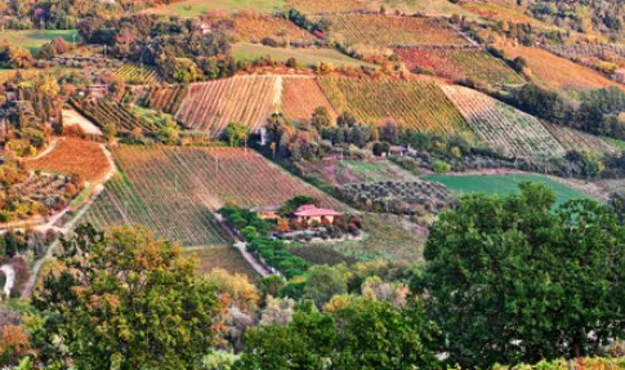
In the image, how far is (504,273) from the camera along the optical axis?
108 ft

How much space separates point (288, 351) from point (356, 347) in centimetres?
262

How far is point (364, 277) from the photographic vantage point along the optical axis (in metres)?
64.4

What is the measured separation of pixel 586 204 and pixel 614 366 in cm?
1451

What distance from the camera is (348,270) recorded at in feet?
218

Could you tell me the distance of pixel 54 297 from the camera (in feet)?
109

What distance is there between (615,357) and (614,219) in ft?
32.2

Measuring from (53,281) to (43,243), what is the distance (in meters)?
47.1

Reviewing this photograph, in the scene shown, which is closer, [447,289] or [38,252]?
[447,289]

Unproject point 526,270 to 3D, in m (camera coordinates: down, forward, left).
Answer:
(3.31, 32.54, -8.32)

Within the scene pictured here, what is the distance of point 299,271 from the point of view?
70.6m

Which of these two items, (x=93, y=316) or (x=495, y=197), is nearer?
(x=93, y=316)

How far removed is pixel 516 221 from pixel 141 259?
48.9 ft

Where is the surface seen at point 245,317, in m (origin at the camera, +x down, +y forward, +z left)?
(8.49, 55.51, 4.15)

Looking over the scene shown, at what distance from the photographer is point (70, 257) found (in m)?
34.1

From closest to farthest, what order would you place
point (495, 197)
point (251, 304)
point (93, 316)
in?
1. point (93, 316)
2. point (495, 197)
3. point (251, 304)

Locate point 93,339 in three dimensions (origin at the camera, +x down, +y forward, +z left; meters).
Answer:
(5.32, 30.48, 7.44)

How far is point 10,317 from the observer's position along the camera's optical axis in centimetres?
6081

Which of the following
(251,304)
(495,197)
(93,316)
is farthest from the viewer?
(251,304)

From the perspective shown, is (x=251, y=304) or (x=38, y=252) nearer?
(x=251, y=304)

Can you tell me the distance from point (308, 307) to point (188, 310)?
574cm

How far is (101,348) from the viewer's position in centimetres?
3029

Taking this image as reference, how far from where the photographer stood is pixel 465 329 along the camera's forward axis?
33.9m
